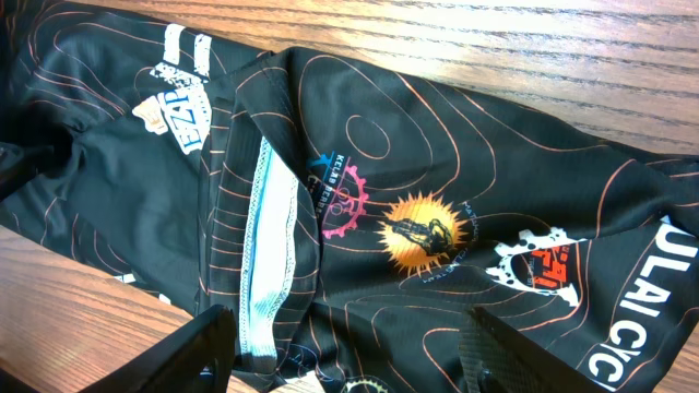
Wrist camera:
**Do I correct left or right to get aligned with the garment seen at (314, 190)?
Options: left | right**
left

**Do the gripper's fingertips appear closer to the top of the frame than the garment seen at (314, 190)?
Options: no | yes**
no

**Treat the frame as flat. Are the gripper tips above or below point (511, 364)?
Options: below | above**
above

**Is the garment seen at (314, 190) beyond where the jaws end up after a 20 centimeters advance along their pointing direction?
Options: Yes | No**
No

